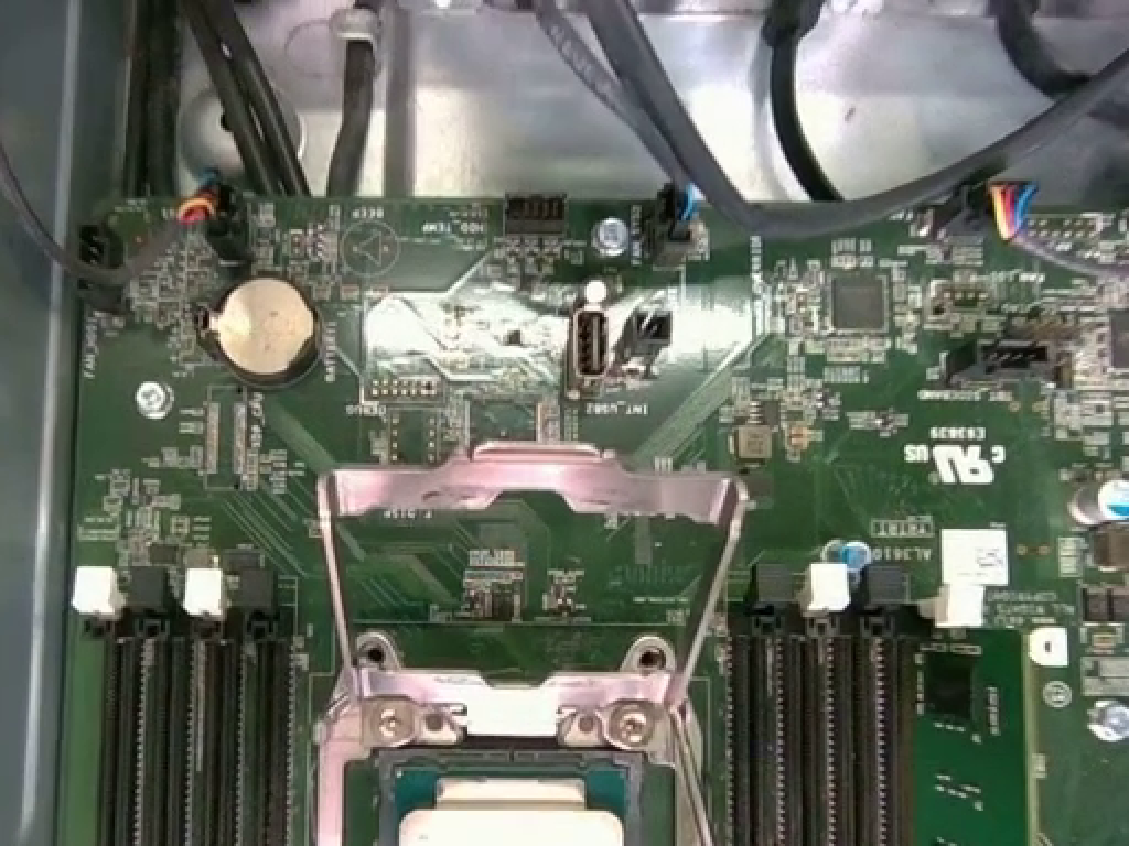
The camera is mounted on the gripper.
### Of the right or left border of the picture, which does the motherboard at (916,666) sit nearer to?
Right

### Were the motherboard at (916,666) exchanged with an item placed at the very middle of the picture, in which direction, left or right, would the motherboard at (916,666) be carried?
Left

